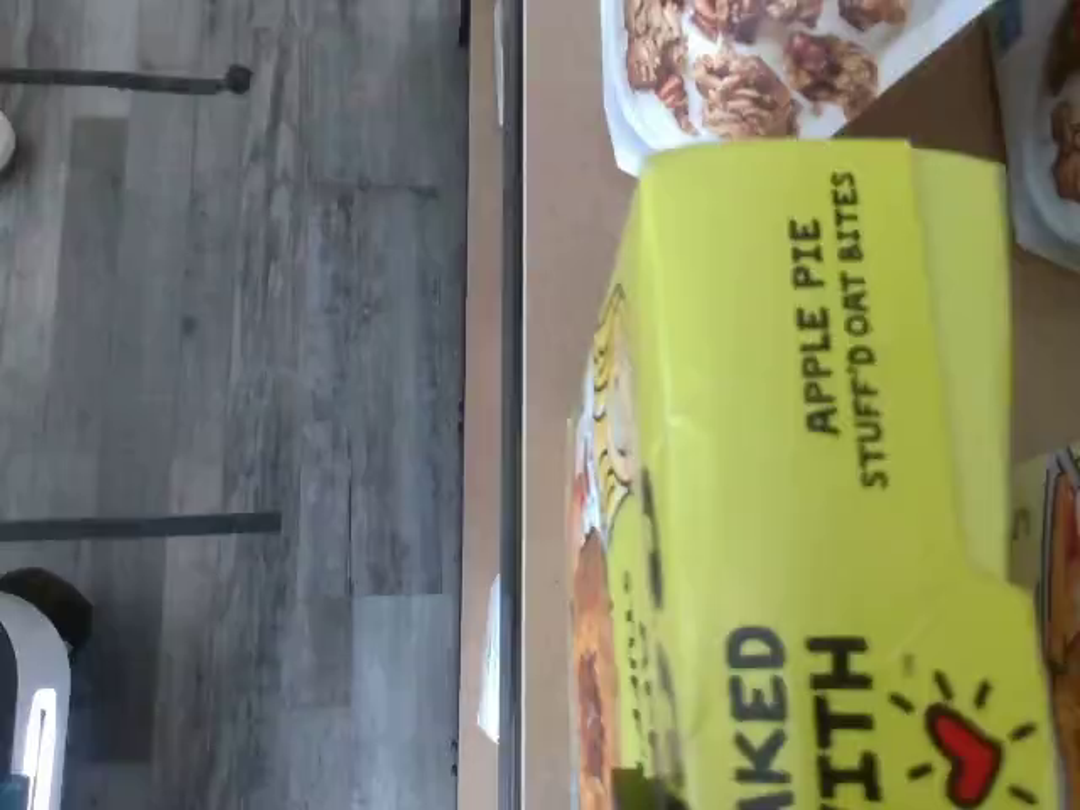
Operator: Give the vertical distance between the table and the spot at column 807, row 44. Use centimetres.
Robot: 8.4cm.
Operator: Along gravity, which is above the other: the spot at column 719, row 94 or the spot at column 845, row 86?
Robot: The spot at column 845, row 86.
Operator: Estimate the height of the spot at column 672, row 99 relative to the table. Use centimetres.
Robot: 4.1cm.
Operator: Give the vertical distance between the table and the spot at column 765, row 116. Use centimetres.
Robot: 5.6cm.
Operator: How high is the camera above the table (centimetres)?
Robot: 26.8cm.
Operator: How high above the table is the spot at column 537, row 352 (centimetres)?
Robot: 0.0cm.
